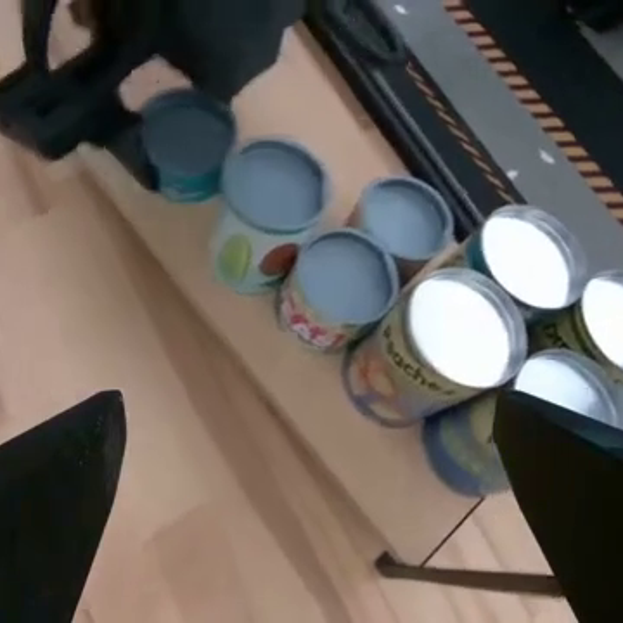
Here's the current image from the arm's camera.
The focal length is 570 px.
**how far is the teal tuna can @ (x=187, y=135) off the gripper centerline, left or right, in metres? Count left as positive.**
0.061

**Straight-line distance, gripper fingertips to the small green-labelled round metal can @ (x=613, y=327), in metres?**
0.288

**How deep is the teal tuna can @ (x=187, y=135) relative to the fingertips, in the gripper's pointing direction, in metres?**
0.275

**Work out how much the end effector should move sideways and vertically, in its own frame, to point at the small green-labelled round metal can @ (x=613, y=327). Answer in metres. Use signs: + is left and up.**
-0.190, -0.065

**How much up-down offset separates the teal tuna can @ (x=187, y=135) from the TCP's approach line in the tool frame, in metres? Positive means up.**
0.038

